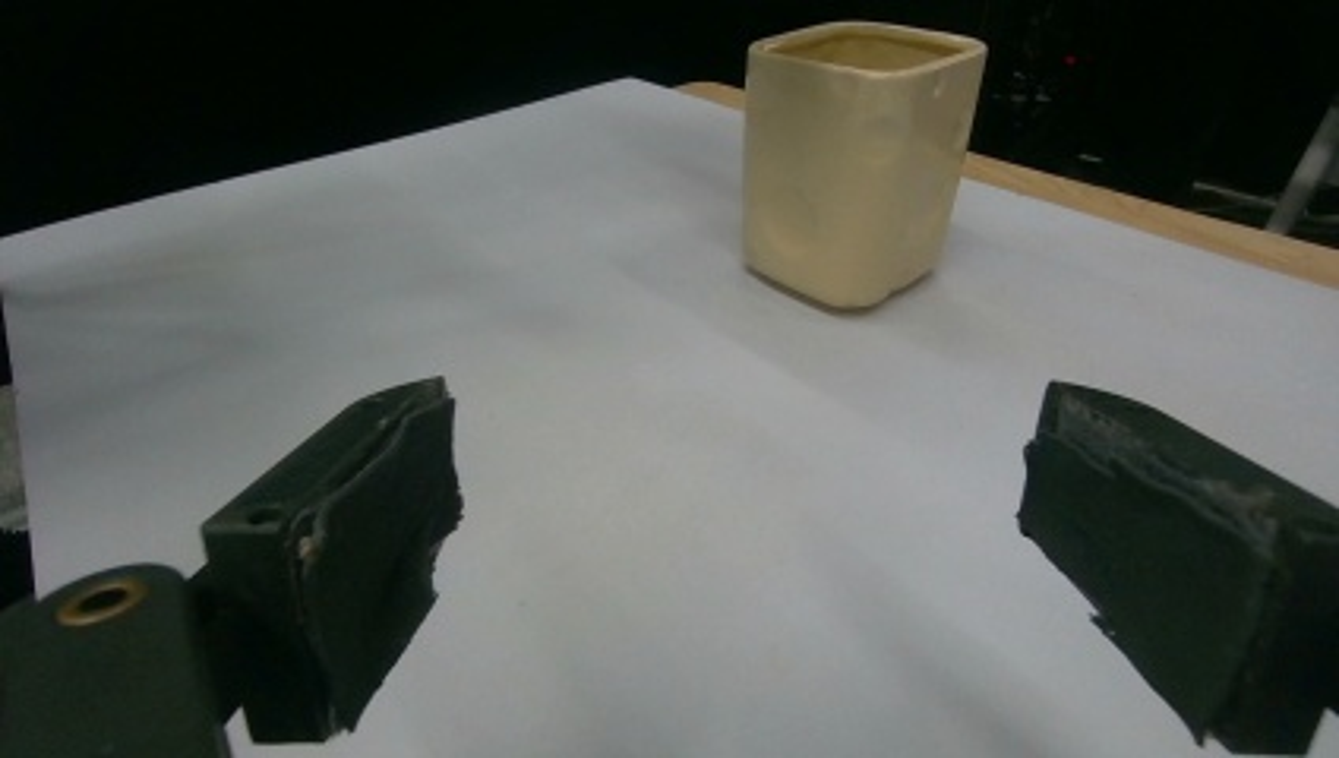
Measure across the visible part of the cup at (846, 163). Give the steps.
True size ≈ 9.8 cm
Edges: (742, 146), (957, 182)
Size in pixels = √((957 - 742)² + (182 - 146)²) = 218 px
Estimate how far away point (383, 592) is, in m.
0.075
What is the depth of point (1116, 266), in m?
0.350
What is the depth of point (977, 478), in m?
0.239
